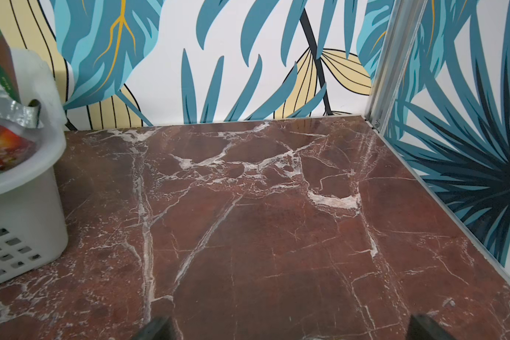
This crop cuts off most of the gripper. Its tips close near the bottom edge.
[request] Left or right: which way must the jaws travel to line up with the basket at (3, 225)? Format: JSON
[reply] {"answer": "left"}
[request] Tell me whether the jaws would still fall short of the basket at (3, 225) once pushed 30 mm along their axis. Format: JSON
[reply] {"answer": true}
